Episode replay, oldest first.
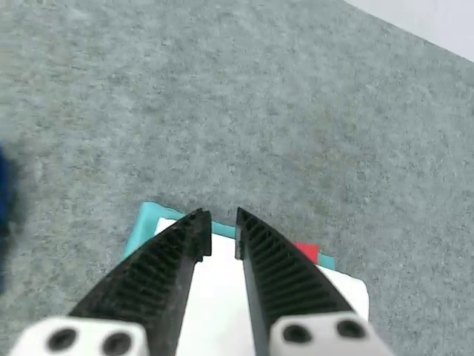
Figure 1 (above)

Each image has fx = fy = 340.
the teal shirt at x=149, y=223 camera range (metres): 0.243
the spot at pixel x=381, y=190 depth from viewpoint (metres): 0.334
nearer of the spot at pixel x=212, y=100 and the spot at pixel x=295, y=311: spot at pixel x=295, y=311
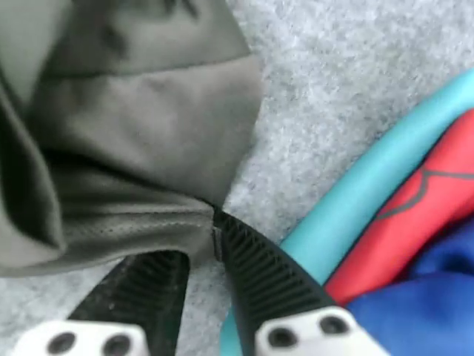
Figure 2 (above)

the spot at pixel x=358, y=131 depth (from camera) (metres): 0.126
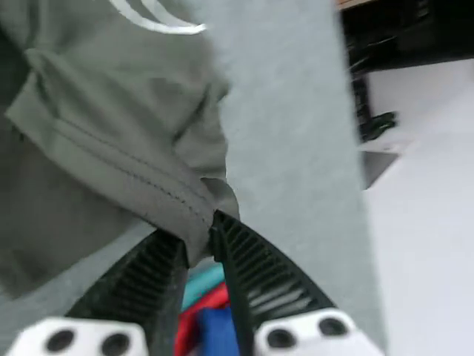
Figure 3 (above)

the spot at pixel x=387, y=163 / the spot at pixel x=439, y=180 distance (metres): 0.194
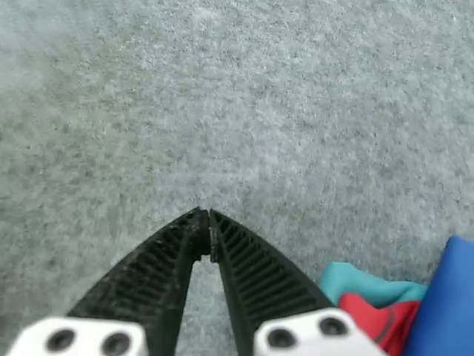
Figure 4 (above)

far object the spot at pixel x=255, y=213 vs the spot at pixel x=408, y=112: spot at pixel x=408, y=112
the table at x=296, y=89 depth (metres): 0.197
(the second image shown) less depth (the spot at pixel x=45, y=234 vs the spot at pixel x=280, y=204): spot at pixel x=45, y=234
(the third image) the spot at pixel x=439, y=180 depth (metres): 1.007
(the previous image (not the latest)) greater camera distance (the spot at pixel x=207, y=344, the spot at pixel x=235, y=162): spot at pixel x=235, y=162
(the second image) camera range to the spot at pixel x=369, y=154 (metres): 0.121
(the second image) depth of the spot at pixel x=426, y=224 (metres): 0.102
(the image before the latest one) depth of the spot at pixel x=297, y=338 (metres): 0.073
